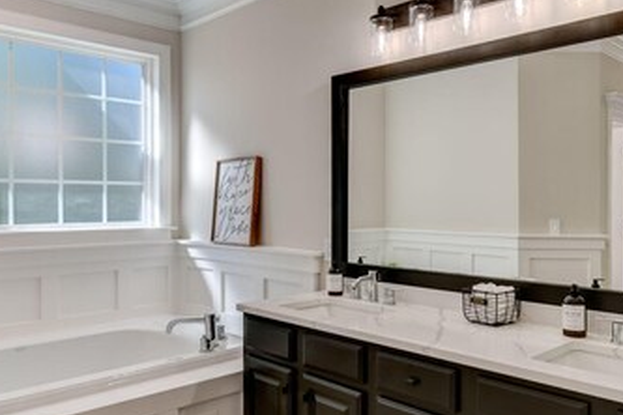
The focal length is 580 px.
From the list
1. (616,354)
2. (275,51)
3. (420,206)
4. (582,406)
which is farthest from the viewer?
(275,51)

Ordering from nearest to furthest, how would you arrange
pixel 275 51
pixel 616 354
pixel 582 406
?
pixel 582 406 < pixel 616 354 < pixel 275 51

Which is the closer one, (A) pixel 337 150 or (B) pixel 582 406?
(B) pixel 582 406

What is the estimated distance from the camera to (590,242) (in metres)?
1.96

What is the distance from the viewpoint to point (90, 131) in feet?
12.6

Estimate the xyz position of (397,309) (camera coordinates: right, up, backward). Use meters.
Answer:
(0.37, -0.44, -2.49)

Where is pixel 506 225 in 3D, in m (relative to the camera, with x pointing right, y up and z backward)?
(0.74, -0.07, -2.20)

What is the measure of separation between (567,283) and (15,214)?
304 cm

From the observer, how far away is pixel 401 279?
8.51 feet

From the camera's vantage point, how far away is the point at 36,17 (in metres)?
3.48

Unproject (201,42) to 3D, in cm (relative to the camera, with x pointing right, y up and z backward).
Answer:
(-71, 107, -391)

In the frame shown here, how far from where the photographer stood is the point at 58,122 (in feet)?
12.2

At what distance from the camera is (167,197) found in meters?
4.01

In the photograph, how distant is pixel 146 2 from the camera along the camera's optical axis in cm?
388

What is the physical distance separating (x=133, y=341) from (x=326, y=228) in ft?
4.77

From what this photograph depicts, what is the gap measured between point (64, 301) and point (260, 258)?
1246 mm

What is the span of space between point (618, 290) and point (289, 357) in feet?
4.15

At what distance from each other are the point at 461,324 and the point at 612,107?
92cm

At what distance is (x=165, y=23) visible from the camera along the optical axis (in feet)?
13.2

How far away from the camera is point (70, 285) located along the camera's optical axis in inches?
141

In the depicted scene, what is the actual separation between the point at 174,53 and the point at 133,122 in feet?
1.79

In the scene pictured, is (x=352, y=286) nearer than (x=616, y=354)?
No

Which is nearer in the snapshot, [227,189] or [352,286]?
[352,286]
